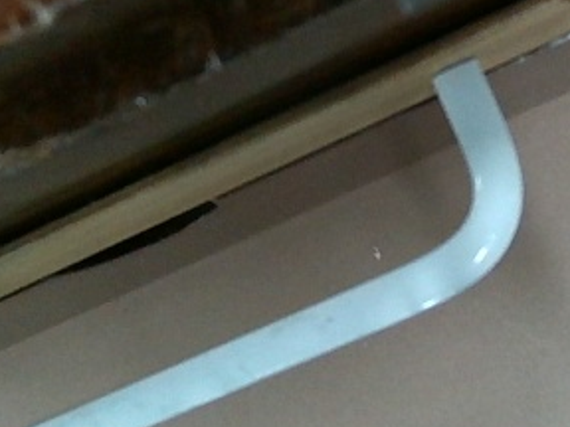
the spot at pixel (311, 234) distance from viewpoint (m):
0.278
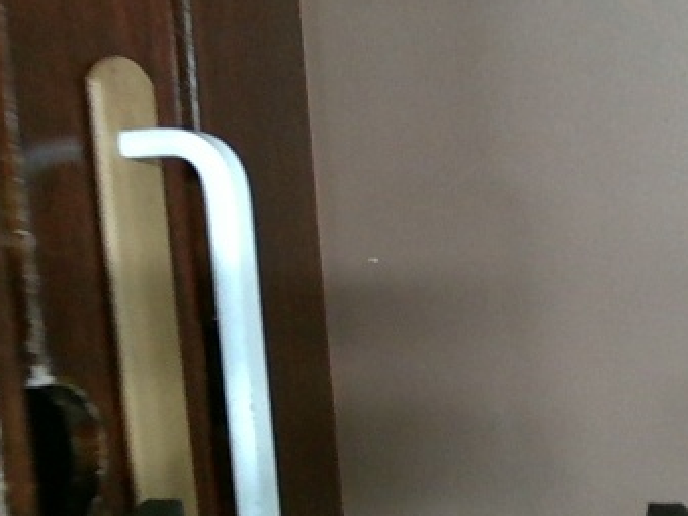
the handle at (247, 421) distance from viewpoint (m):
0.220
